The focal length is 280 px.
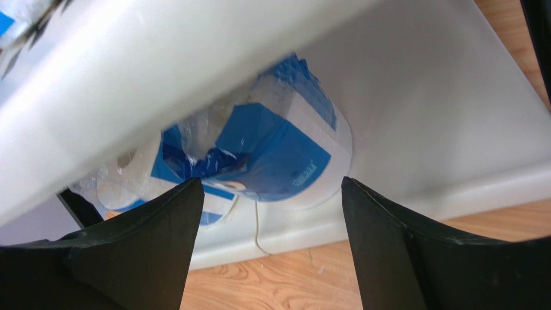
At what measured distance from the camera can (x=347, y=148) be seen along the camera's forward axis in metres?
0.218

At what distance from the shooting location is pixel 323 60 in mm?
282

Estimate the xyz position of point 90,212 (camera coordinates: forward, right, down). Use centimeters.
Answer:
(36.1, -23.8, 7.7)

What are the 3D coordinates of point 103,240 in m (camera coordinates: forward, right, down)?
(0.071, -0.043, 0.022)

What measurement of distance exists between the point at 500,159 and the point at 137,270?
0.204 meters

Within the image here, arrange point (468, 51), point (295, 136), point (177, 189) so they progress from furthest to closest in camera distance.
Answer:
point (468, 51) > point (295, 136) > point (177, 189)

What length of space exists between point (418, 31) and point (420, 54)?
23 millimetres

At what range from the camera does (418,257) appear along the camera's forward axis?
69 mm

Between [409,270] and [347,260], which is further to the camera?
[347,260]

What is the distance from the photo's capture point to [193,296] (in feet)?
1.030

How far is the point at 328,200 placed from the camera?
0.229 meters

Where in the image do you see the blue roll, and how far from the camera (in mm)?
[285, 152], 160 mm

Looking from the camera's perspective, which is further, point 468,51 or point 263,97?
point 468,51

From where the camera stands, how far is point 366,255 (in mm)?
108

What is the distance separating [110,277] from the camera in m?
0.069

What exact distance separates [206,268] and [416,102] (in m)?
0.265

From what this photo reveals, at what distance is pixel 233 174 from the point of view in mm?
152

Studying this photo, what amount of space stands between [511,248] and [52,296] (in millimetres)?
83
